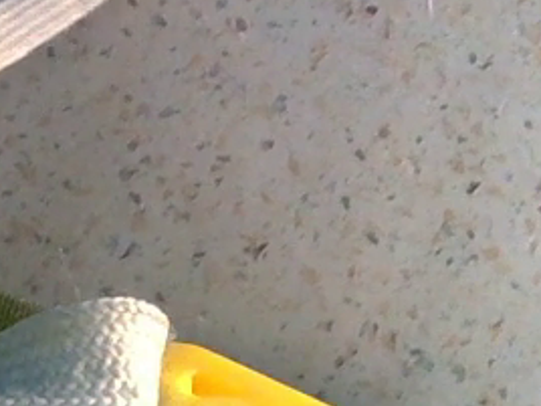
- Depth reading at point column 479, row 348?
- 0.162 m.
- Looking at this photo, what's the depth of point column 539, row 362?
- 0.163 m.
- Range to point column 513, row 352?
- 0.163 m.
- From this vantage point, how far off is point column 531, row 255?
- 0.164 m.
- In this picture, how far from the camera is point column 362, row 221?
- 0.162 m.
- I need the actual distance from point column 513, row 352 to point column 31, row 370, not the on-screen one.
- 0.111 m.
